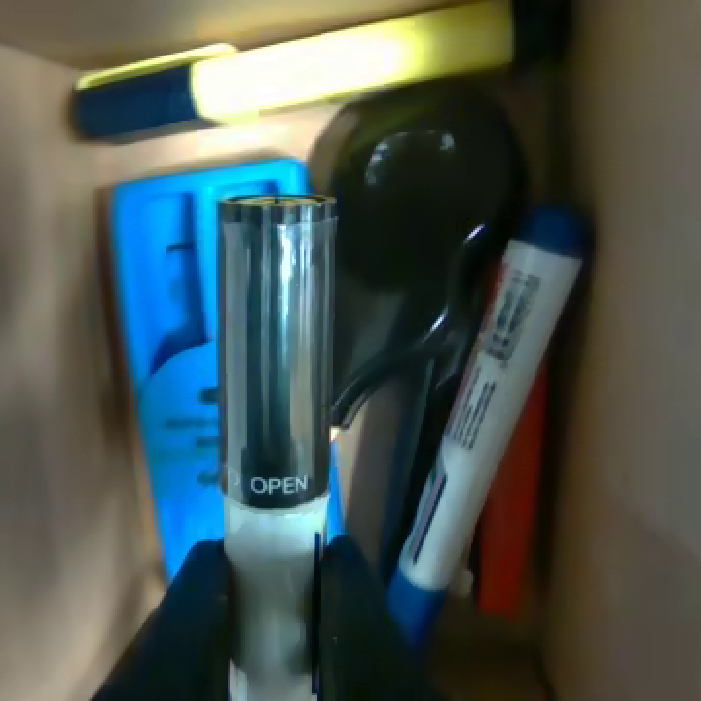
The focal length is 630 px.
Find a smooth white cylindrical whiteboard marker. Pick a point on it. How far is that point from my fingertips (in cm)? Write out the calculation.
Where the fingertips would meet: pixel (256, 576), depth ≈ 9.5 cm
Smooth white cylindrical whiteboard marker: pixel (542, 261), depth ≈ 13.5 cm
Forward = object depth - fingertip depth = 13.5 - 9.5 = 4.0 cm
Right of the fingertips ≈ 6.1 cm
Down from the fingertips ≈ -5.3 cm
Distance = √(forward² + right² + down²) = √(4.0² + 6.1² + (-5.3)²) = 9.0 cm
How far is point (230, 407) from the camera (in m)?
0.079
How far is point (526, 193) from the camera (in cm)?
15.5
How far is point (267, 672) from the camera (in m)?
0.083
